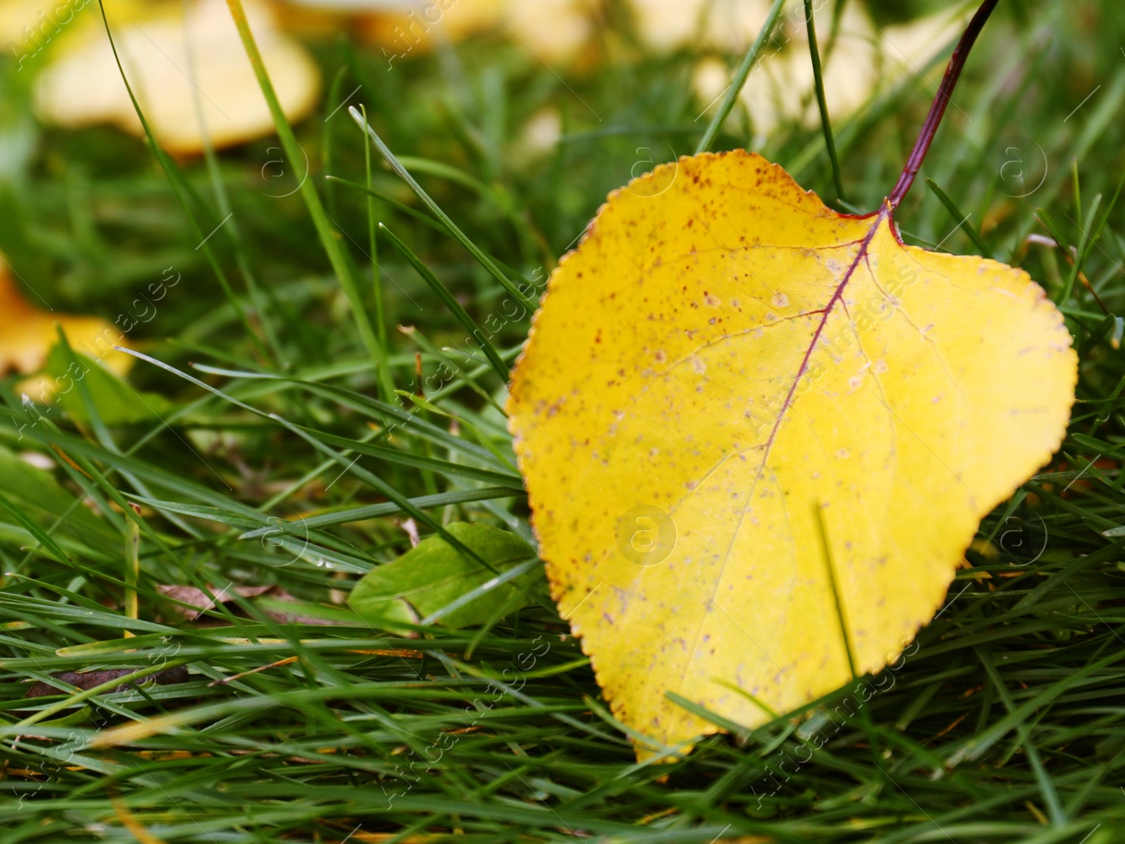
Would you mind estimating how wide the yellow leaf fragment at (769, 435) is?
5.1 cm
